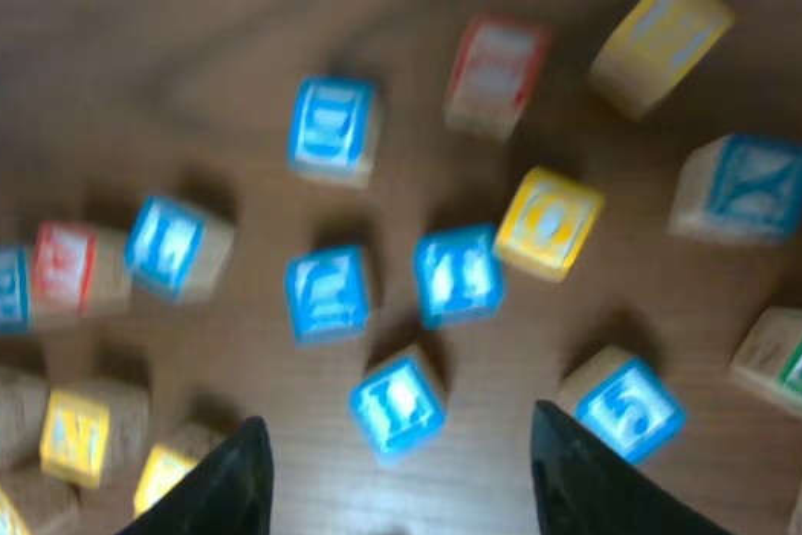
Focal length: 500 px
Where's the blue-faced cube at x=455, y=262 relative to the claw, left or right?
Right

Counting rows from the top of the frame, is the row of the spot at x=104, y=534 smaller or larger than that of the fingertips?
Larger

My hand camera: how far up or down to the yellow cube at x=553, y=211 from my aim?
Up 0.015 metres

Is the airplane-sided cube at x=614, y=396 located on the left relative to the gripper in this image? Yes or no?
No

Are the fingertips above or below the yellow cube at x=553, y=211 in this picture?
Below

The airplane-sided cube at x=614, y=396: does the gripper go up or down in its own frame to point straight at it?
Down

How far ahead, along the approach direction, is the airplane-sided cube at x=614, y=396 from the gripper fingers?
0.076 metres

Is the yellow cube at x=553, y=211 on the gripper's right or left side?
Right

